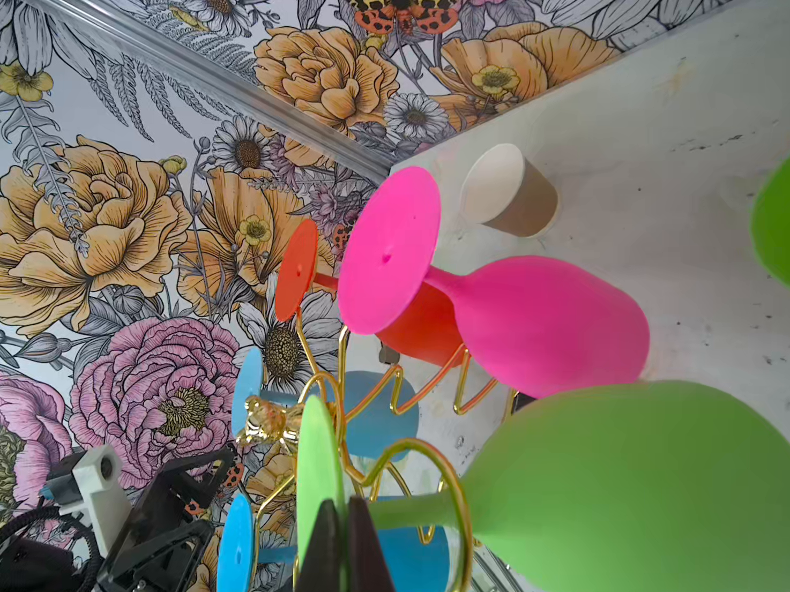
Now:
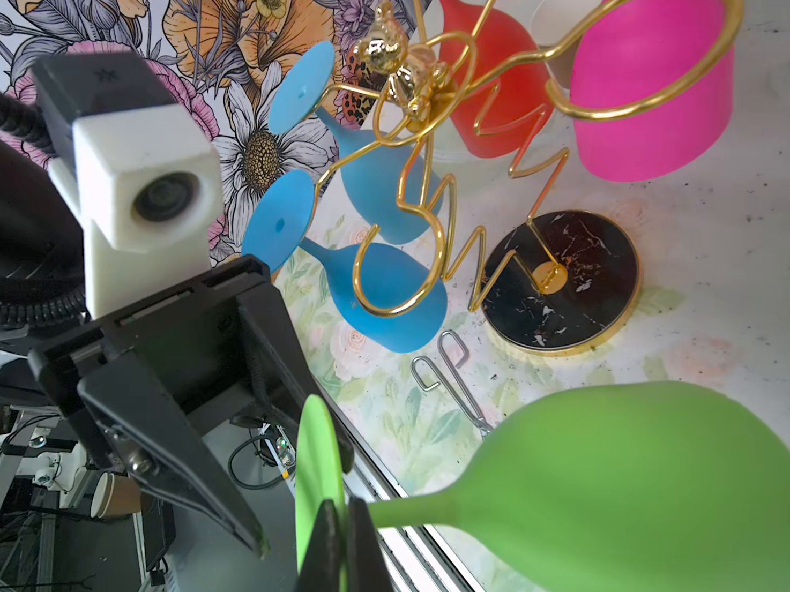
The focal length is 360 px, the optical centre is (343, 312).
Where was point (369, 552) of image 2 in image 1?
on the gripper
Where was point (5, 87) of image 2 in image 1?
[70, 387]
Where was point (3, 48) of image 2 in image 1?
[66, 360]
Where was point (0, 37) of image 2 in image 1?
[63, 354]
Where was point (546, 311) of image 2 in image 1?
hidden
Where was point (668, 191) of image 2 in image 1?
[662, 332]
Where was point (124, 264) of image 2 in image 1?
out of view
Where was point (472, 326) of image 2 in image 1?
hidden
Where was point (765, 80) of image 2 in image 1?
[712, 198]
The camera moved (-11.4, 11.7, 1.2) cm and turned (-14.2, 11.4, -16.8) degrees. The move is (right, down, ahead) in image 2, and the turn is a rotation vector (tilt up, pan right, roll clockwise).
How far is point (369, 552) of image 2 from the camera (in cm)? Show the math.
Match in image 1: it moves with the camera, so can't triangulate
Depth ≈ 7.2 cm
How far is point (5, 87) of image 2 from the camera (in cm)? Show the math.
Match in image 1: (70, 387)
Lens distortion: small, but non-square pixels can throw off triangulation
Depth ≈ 50.7 cm
